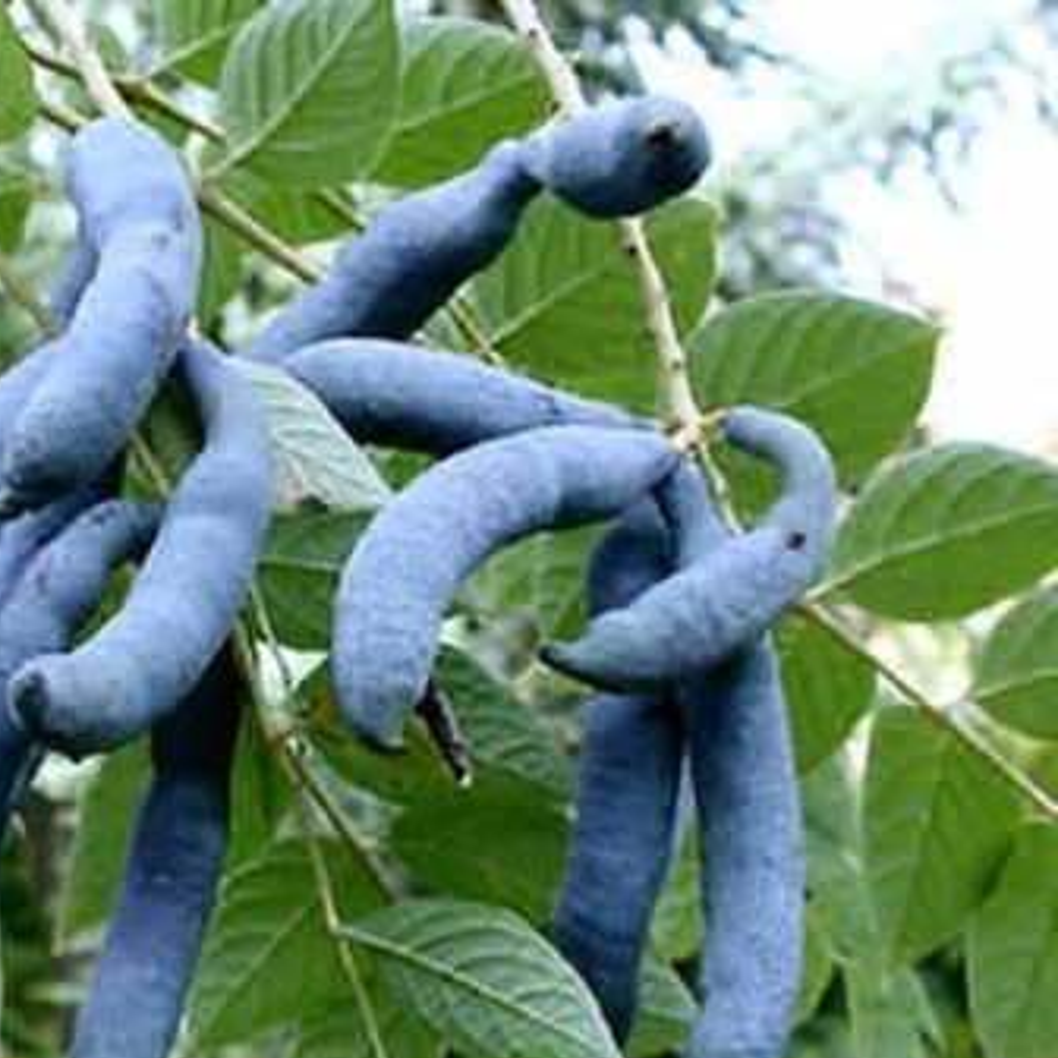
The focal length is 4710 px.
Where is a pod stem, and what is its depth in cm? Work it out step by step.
Pixel: (445, 732)
Opposite edges: (426, 688), (467, 785)
Span in pixels = sqrt((467 - 426)^2 + (785 - 688)^2) = 105 px
Physical span: about 1.6 cm
Distance = focal length * physical span / span in pixels = 4710 * 1.6 / 105 = 71.8 cm
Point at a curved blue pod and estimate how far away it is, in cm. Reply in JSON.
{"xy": [738, 854], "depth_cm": 71.9}
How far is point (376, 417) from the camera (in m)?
0.736
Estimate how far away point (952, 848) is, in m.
0.946
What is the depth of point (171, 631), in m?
0.655
